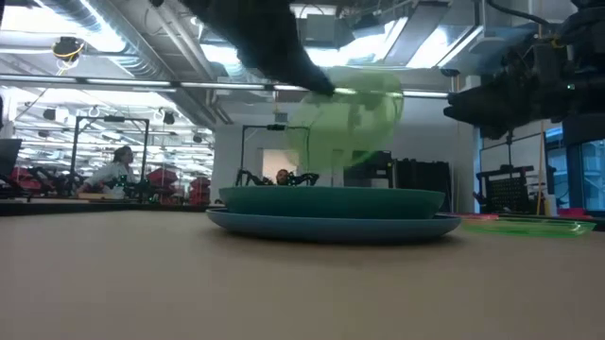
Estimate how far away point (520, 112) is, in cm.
43.2
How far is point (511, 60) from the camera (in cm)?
43.5
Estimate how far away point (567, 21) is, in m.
0.41
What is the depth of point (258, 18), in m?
0.25
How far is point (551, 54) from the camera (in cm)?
33.4
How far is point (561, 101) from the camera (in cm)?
38.6
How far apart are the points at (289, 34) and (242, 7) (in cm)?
7.5
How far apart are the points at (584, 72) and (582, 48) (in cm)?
3.3
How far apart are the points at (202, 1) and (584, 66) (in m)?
0.48
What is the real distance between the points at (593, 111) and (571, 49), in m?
0.09
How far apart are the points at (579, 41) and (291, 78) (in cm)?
38.9
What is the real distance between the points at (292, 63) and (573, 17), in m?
0.39
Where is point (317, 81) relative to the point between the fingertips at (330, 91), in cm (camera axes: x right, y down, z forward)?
-1.3, -0.7, -0.8
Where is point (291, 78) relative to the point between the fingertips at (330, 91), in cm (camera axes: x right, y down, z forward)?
-3.8, -0.9, -1.1
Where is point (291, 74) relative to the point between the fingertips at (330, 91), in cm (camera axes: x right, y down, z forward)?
-3.7, -1.3, -1.3
